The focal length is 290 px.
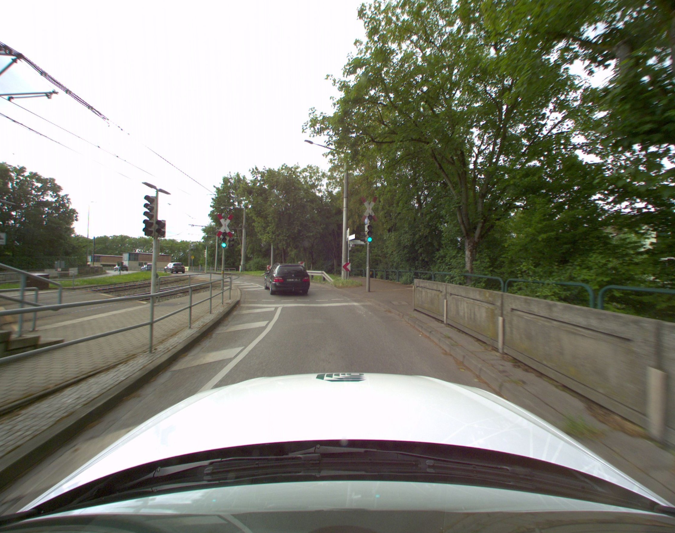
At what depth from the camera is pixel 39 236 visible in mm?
29063

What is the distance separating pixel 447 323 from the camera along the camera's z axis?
6.39 meters

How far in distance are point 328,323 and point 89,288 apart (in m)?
17.0

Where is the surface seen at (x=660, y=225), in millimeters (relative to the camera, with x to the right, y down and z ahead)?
(8709, -1090, 7892)

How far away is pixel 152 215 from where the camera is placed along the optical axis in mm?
10185

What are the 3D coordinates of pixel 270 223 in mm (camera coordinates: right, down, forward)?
(-6538, -4129, 28363)

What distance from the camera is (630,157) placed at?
450cm

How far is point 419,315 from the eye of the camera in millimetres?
7697

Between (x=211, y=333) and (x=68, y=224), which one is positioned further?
(x=68, y=224)

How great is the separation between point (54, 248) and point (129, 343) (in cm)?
3700

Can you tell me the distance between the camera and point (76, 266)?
36894mm

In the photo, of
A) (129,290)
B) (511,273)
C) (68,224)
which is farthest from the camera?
(68,224)

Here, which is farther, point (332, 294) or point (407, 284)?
point (407, 284)

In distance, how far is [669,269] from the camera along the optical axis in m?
5.60

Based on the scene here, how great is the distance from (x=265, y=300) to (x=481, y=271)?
8397 millimetres

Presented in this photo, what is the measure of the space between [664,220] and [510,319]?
6918 millimetres

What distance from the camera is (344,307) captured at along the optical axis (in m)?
9.83

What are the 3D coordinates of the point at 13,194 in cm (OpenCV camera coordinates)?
(-2761, -608, 2469)

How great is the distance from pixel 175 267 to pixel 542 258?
41.9 meters

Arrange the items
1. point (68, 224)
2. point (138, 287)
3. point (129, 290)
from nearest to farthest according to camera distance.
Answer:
point (129, 290) < point (138, 287) < point (68, 224)

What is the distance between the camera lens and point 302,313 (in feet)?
29.0

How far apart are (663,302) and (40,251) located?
45.1 m

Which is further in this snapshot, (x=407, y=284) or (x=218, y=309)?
(x=407, y=284)
